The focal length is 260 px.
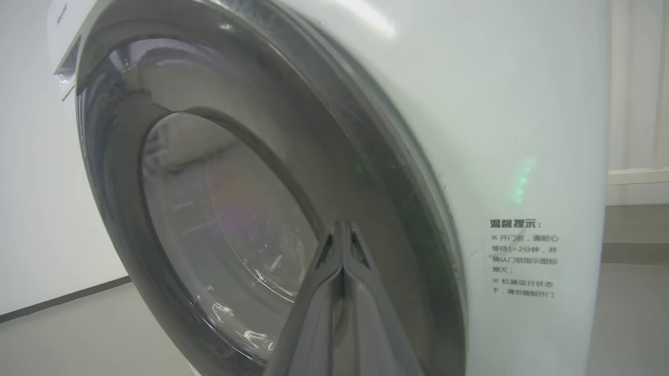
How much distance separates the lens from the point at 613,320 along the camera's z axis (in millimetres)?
525

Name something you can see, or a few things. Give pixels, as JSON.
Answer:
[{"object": "white wall", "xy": [32, 183]}]

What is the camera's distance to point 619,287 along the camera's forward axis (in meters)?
0.59
